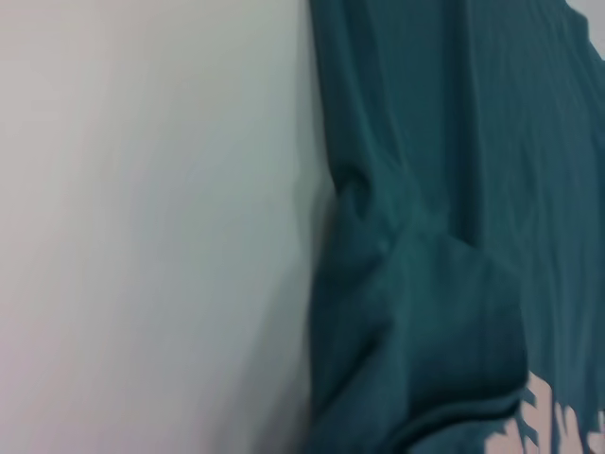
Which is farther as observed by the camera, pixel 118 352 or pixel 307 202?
pixel 307 202

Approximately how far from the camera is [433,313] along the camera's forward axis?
262mm

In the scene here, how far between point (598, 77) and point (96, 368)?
2.048ft

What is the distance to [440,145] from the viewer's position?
1.088ft

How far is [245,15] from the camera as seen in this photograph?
0.801ft

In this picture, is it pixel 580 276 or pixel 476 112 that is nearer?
pixel 476 112

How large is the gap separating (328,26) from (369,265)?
122mm

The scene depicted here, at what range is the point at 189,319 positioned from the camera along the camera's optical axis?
0.18 metres

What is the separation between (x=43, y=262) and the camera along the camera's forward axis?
0.15m

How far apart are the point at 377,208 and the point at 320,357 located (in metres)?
0.07

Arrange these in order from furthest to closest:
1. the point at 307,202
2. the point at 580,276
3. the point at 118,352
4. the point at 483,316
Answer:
the point at 580,276
the point at 483,316
the point at 307,202
the point at 118,352

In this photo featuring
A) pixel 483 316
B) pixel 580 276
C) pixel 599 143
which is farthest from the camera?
pixel 599 143

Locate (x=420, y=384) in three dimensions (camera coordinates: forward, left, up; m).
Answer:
(0.243, -0.052, -0.065)

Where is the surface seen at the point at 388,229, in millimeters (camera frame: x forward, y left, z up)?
(242, -39, 0)

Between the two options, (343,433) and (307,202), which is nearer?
(343,433)

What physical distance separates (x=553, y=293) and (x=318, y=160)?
220 millimetres

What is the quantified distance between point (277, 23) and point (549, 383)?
0.26 meters

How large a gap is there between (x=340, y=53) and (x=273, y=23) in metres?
0.04

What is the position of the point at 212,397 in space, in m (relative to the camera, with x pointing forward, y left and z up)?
(0.180, 0.026, -0.052)

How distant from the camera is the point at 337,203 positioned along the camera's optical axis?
0.786 ft

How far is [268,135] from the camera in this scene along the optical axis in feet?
0.77

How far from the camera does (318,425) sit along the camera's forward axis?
0.657 feet

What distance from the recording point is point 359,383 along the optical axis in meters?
0.20
